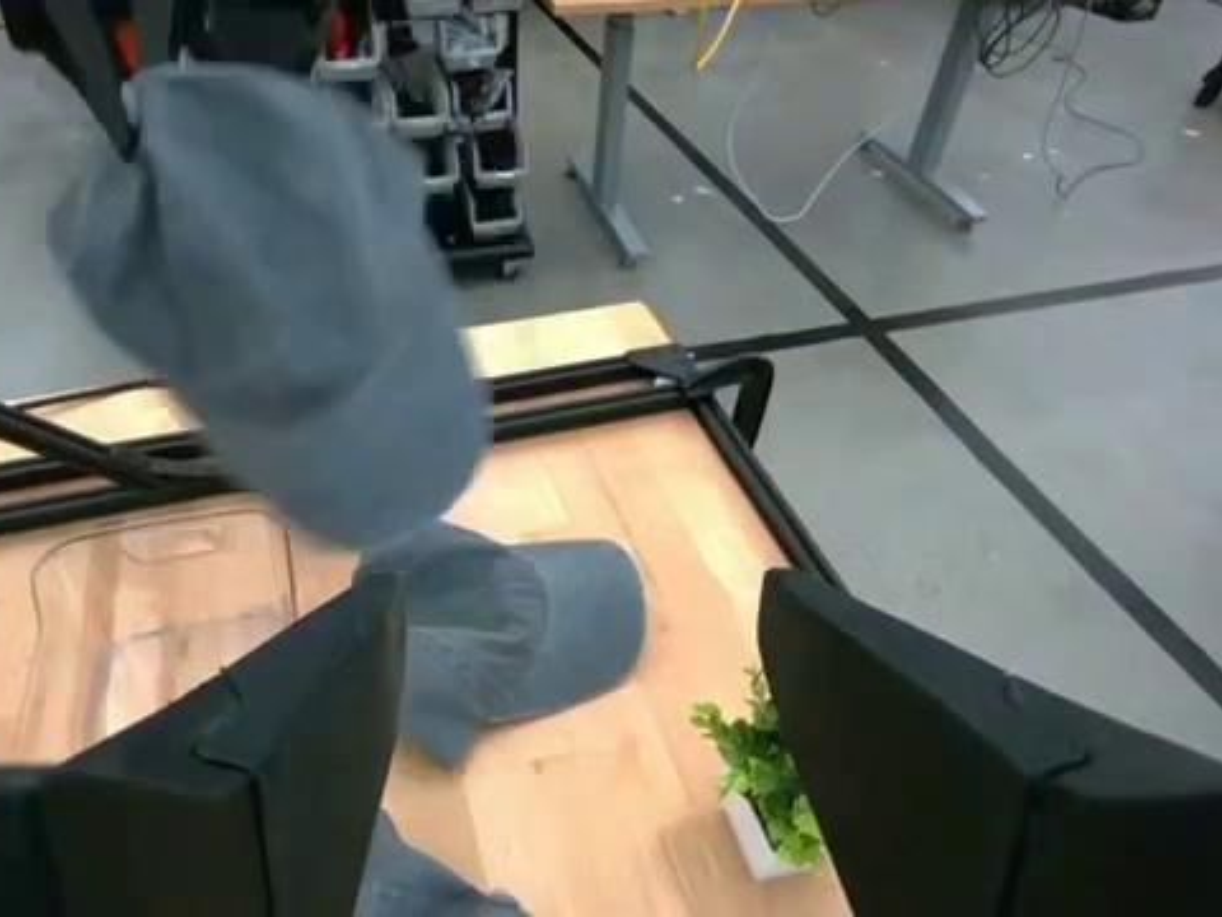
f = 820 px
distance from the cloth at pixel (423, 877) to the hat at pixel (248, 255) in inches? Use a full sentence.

The vector from the cloth at pixel (423, 877) to the hat at pixel (248, 255) has a length of 14.0 inches.

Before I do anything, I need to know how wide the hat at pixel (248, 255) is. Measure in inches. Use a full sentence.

The width across the hat at pixel (248, 255) works out to 5.5 inches.

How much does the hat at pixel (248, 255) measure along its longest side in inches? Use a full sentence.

The span of the hat at pixel (248, 255) along its longest direction is 7.9 inches.

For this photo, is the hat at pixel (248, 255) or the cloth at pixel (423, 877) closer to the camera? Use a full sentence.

For the hat at pixel (248, 255) versus the cloth at pixel (423, 877), closer to the camera is the hat.

